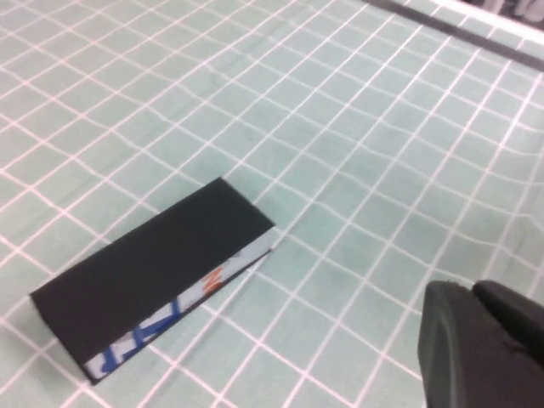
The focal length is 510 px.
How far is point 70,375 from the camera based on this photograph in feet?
1.143

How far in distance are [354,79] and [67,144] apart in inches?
12.08

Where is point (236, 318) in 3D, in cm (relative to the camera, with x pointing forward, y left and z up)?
(38.6, 2.4, -8.0)

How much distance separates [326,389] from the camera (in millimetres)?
359

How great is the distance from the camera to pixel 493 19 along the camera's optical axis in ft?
2.147

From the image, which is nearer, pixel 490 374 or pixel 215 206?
pixel 490 374

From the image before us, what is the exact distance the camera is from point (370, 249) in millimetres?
432

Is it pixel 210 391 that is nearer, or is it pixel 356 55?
pixel 210 391

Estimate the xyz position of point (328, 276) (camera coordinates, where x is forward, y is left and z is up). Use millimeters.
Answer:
(414, -48, -53)

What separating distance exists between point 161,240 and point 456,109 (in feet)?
1.158

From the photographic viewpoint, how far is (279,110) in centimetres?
52.8

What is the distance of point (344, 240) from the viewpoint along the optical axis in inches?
17.19

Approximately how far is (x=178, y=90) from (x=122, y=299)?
10.58 inches

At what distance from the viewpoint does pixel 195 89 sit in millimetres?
538

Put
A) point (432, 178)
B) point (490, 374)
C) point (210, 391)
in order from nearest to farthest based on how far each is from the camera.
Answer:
point (490, 374)
point (210, 391)
point (432, 178)

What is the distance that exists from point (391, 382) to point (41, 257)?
0.282 m

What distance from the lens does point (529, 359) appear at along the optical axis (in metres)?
0.076

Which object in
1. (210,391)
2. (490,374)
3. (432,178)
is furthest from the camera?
(432,178)

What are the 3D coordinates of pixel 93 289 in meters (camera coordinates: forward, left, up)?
(0.340, 0.116, -0.051)

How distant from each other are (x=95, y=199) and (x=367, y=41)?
36.9cm

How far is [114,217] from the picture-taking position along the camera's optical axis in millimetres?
435

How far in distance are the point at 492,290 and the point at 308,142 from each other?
40.8 cm

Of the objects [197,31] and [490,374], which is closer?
[490,374]
